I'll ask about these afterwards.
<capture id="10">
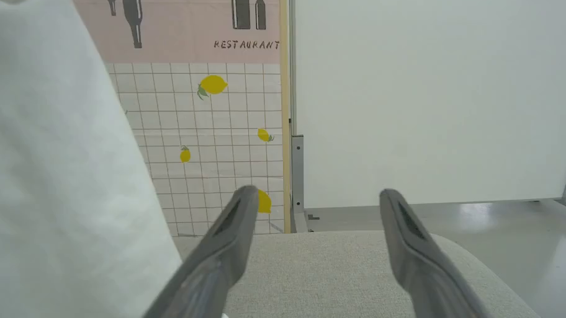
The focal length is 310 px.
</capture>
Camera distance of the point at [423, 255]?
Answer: 75 millimeters.
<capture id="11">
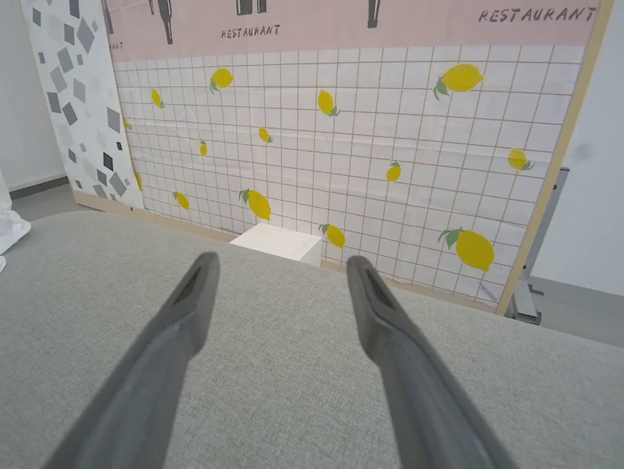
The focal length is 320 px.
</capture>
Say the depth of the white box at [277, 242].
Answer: 902 millimeters.
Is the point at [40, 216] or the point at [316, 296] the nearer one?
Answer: The point at [316, 296].
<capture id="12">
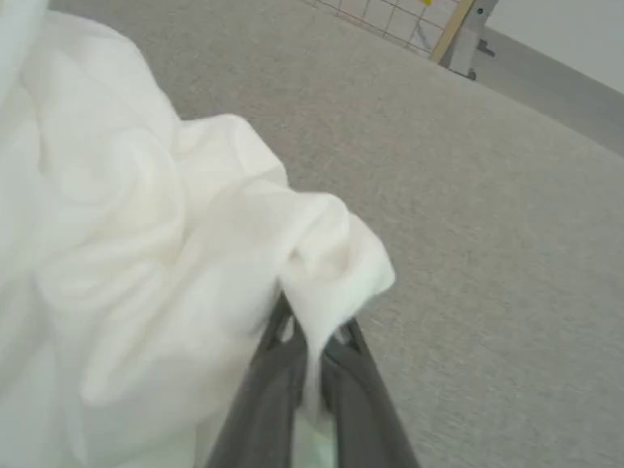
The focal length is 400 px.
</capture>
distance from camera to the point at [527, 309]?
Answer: 210 millimeters.
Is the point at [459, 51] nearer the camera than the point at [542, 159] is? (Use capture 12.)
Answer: No.
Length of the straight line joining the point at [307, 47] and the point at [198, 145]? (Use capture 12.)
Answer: 151 millimeters.
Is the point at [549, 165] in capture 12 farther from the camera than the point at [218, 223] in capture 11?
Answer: No.
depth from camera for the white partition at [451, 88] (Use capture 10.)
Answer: 1020 millimeters.
